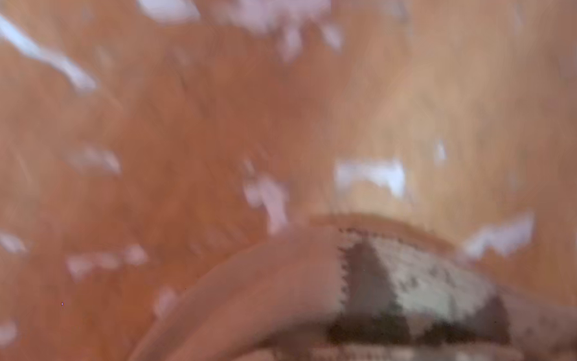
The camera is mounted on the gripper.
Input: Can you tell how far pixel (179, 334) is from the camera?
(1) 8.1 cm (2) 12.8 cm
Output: 1
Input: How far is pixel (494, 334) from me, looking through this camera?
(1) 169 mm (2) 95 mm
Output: 2
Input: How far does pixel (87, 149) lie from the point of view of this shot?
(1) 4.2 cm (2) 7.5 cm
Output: 2
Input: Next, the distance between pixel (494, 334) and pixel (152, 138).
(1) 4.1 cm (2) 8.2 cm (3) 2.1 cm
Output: 2
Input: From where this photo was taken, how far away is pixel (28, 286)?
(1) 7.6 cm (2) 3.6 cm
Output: 1
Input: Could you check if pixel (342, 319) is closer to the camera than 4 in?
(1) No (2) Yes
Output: 2
